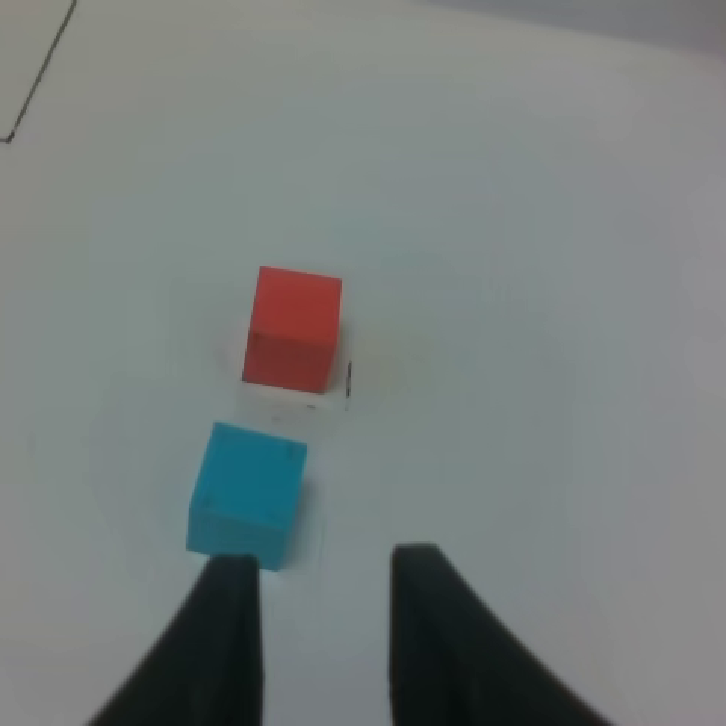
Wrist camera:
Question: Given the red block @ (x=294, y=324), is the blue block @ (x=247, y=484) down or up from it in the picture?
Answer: down

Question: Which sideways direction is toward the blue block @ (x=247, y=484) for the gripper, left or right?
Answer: left

